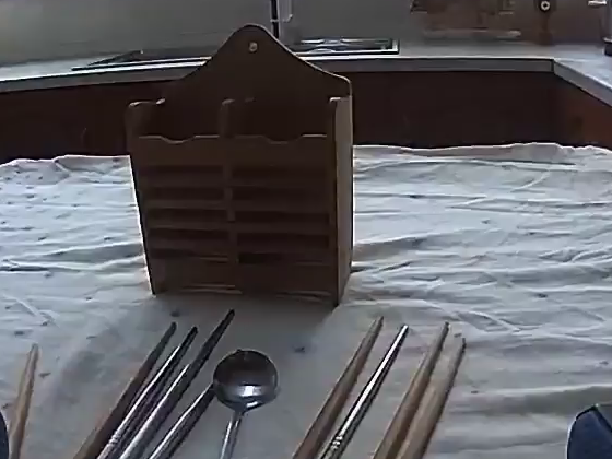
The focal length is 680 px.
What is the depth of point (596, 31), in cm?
175.3
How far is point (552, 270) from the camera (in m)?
0.469
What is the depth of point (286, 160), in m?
0.436
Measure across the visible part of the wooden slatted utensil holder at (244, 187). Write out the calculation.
Actual size ≈ 19.3 cm
Opposite edges: (238, 30), (238, 294)
Size in the image = 294 - 30 = 264 px
